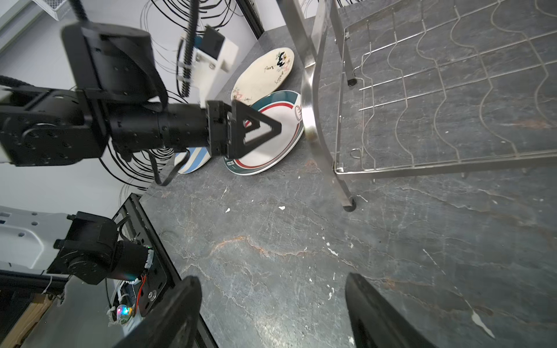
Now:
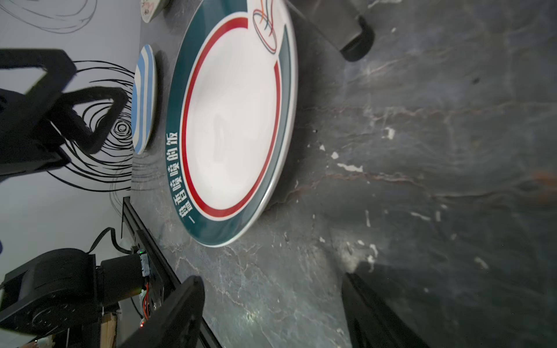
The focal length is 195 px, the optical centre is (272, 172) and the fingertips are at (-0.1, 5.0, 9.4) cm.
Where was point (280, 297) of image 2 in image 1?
[275, 305]
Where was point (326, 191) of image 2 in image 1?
[319, 258]
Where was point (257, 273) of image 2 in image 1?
[263, 289]
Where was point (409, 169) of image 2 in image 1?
[354, 262]
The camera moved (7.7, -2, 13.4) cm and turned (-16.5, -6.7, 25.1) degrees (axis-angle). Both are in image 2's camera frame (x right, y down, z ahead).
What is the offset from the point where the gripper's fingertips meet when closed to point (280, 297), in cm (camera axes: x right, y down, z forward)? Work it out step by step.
In image 1: (275, 305)
Lens distortion: small
With the camera's turn undone = (275, 305) rotated by (16.5, 6.7, -25.1) degrees = (335, 222)
Parallax in y = 222 - 297 = -75 px
Pixels from centre = 222 - 172 = 50 px
Depth = (focal length * move down - pixels from centre * move ahead) / parallax = (195 * (-2) - 50 * 13.4) / (-75) = (-390 - 670) / (-75) = -1060 / (-75) = 14.1 cm
Right of the camera: about 0.6 cm
Down from the camera: about 8.5 cm
From the fingertips = (right, down, depth) - fingertips = (0.6, 8.5, 14.1) - (-0.1, 5.0, 9.4) = (0.7, 3.5, 4.7) cm
Between the fingers? no
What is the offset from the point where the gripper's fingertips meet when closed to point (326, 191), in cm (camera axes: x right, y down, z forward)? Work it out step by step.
In image 1: (319, 258)
Lens distortion: small, but non-square pixels can throw off triangulation
Depth: about 10.9 cm
Right of the camera = (x - centre x) * depth / focal length = (326 - 272) * 10.9 / 195 = 3.0 cm
Down from the camera = (y - centre y) * depth / focal length = (191 - 172) * 10.9 / 195 = 1.1 cm
From the fingertips = (right, down, depth) - fingertips = (3.0, 1.1, 10.9) - (-0.1, 5.0, 9.4) = (3.1, -3.9, 1.5) cm
Between the fingers? no
